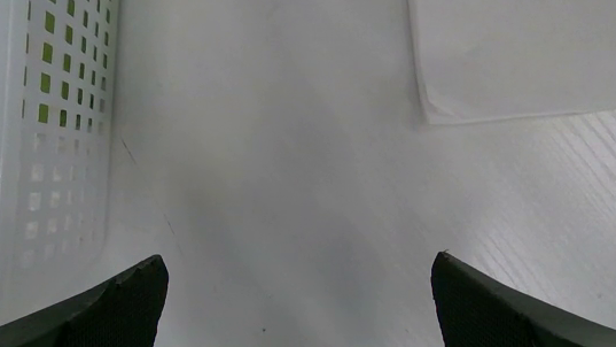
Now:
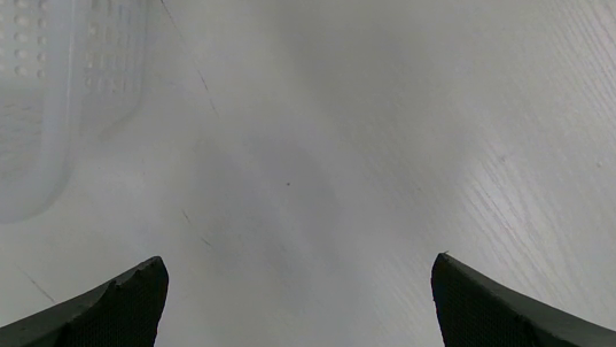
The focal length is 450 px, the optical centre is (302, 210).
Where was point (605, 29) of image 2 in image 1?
[579, 155]
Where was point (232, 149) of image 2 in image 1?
[202, 294]
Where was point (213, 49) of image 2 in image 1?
[179, 192]
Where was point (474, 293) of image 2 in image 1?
on the gripper
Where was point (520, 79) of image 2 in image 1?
[500, 209]
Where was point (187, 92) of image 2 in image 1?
[153, 236]
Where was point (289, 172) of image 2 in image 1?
[264, 317]
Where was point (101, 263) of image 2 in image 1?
out of view
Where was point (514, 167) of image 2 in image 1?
hidden
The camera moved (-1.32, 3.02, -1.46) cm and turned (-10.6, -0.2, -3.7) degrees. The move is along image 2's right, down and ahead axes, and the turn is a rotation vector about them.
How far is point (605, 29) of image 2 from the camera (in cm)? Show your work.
Match in image 1: (579, 155)
Lens distortion: small
Without the rotation = (579, 155) rotated by (10.6, 0.2, 3.7) degrees = (597, 87)
Shift in y = 87 - 29 = 58 px
Pixels from centre = 87 - 210 = -123 px
Depth = (focal length * move down - pixels from centre * move ahead) / shift = (450 * 3.02 - (-123) * (-1.46)) / 58 = (1359 - 179.58) / 58 = 1179.42 / 58 = 20.3 cm
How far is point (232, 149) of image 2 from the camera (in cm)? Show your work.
Match in image 1: (202, 294)
Lens distortion: small
Without the rotation = (202, 294) rotated by (10.6, 0.2, 3.7) degrees = (203, 203)
Shift in y = 203 - 149 = 54 px
Pixels from centre = 203 - 210 = -7 px
Depth = (focal length * move down - pixels from centre * move ahead) / shift = (450 * 3.02 - (-7) * (-1.46)) / 54 = (1359 - 10.22) / 54 = 1348.78 / 54 = 25.0 cm
